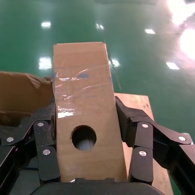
Input: Which is at a greater distance from the camera, the spot at (x=40, y=82) or the spot at (x=32, y=108)?
Output: spot at (x=32, y=108)
Input: Tell me the distance from the viewpoint to the spot at (x=29, y=98). Report lengths in m. Number only.
Output: 0.457
Input: How far are the spot at (x=18, y=104) and the spot at (x=25, y=99) from each other, in m? Number only.
Output: 0.032
Input: How far away does the spot at (x=8, y=102) sit from the point where this was shot, in m? Number only.
Output: 0.459
Input: How much distance lies between the spot at (x=28, y=109) and the spot at (x=29, y=98), point to point, in m? Number only.
Output: 0.050
Input: Can you tell how far the spot at (x=18, y=104) is from the camera, in m? Number only.
Output: 0.471
Input: the depth at the spot at (x=25, y=99), in m? Number only.
Output: 0.458
Input: The spot at (x=28, y=109) closer than 0.21 metres to the lens?
Output: No
